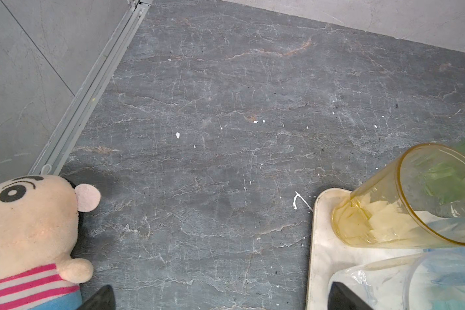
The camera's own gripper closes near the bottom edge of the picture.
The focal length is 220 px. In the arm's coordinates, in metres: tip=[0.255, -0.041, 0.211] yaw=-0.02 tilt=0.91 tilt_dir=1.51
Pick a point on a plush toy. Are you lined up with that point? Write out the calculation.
Plush toy: pixel (9, 237)
Spot straight below the gripper: (215, 290)
Error right in the picture ~ -0.195 m
Error up in the picture ~ 0.044 m
Picture right, in the arm's axes = (cos(yaw), sin(yaw)) = (cos(-0.02), sin(-0.02)) = (1.000, -0.020)
Picture up, in the arm's axes = (-sin(yaw), cos(yaw)) = (0.020, 1.000)
Move = error right * picture right + error up * picture up = -0.195 * (1.000, -0.020) + 0.044 * (0.020, 1.000) = (-0.194, 0.048) m
New position = tip + move = (0.255, -0.041) + (-0.194, 0.048) = (0.061, 0.007) m
Length of the move = sqrt((-0.194)**2 + 0.048**2) = 0.200 m
Lined up (within 0.02 m)? 0.200 >= 0.02, so no
